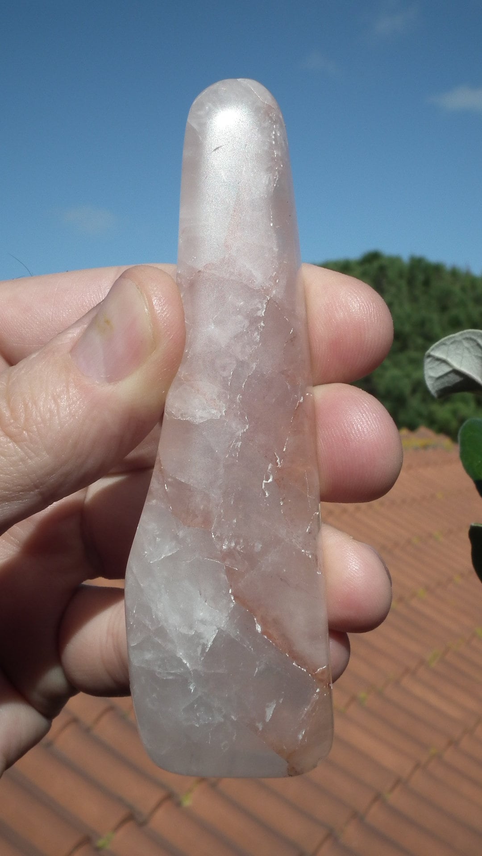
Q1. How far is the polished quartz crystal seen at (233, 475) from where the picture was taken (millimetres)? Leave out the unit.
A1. 152

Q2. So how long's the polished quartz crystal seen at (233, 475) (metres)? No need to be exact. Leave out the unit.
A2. 0.11

